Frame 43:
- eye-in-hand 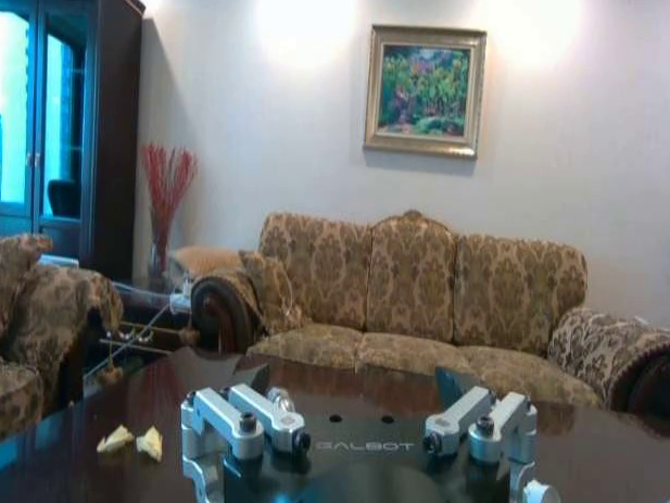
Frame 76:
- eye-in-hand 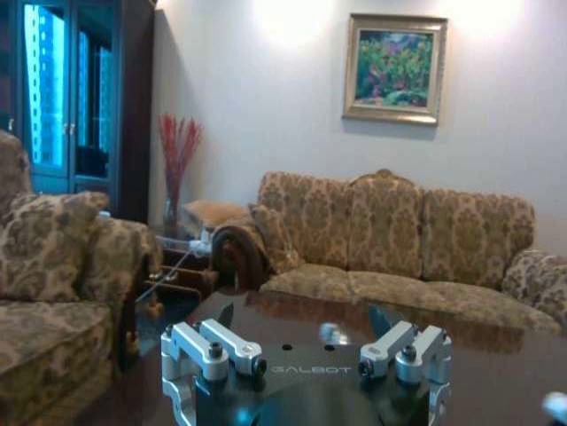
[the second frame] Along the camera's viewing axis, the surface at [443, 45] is 7.5 ft out.
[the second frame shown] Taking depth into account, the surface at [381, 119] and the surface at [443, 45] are 2.1 ft apart.
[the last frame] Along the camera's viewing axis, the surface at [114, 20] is 7.5 ft out.
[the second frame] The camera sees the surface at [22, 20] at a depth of 7.9 ft.
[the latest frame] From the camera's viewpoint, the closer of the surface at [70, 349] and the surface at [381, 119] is the surface at [70, 349].
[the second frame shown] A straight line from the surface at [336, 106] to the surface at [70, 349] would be 7.1 ft long.
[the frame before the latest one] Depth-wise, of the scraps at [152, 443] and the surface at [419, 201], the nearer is the scraps at [152, 443].
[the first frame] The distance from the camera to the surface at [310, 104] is 8.4 ft.
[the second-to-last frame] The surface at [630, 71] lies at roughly 7.4 ft from the camera.
